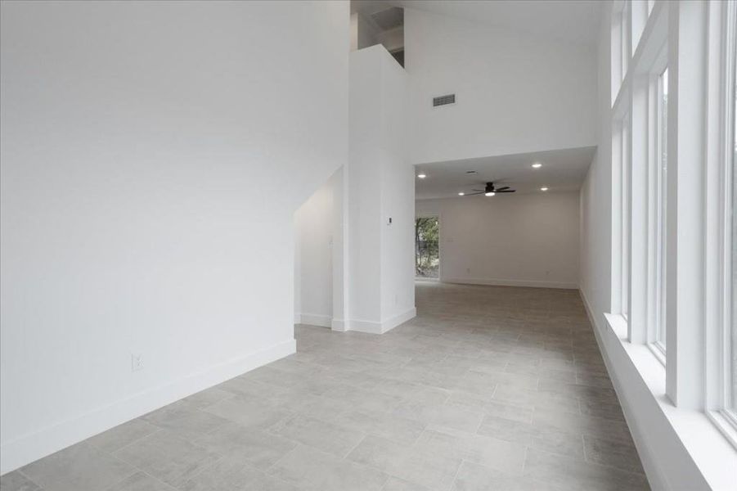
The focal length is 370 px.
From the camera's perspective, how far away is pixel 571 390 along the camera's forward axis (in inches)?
125

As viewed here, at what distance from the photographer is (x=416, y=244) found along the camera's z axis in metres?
12.5

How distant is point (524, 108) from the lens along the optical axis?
5102 mm

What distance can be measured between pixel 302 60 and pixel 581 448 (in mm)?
4655

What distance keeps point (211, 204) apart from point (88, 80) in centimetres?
123

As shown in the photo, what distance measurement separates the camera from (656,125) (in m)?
2.58

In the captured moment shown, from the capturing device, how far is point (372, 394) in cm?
313

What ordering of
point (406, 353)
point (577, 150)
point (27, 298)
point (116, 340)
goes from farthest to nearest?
point (577, 150)
point (406, 353)
point (116, 340)
point (27, 298)

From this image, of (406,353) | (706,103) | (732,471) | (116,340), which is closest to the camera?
(732,471)

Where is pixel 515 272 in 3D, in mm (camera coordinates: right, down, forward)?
(4323, 805, 10750)

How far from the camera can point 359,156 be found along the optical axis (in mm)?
5301

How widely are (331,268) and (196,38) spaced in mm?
3417

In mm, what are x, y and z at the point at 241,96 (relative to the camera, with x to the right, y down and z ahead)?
(-1263, -1479, 3646)

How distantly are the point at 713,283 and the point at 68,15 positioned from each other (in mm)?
3862

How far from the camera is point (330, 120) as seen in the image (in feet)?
16.4

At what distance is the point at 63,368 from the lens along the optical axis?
7.75ft

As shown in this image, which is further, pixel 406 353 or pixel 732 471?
pixel 406 353

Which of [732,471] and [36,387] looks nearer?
[732,471]

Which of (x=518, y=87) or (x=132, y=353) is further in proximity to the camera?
(x=518, y=87)

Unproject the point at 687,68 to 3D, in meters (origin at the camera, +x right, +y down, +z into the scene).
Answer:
(1.36, -0.75, 1.56)

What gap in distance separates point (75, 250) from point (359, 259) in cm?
343

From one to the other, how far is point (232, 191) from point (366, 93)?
8.88ft

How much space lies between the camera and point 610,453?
223 cm
